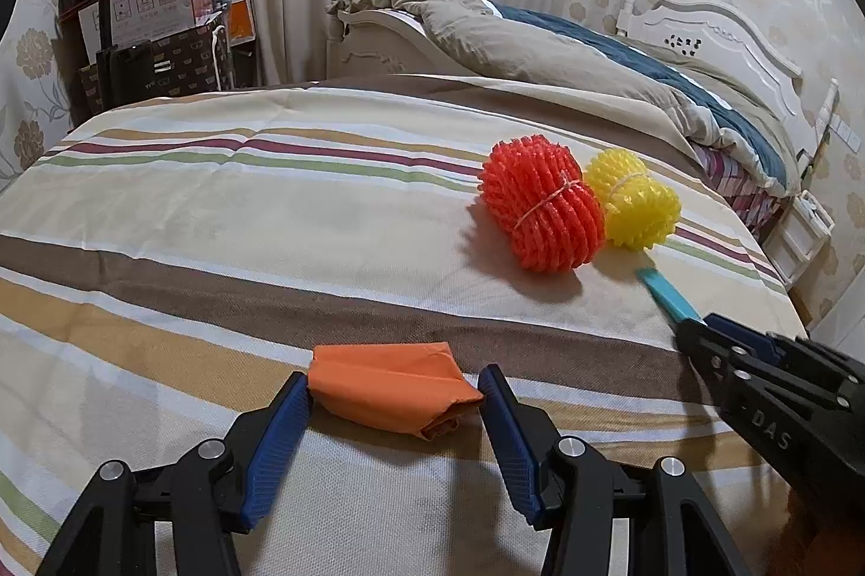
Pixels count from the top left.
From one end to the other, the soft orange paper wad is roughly 2.1 inches.
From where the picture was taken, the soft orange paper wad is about 4.4 inches away.
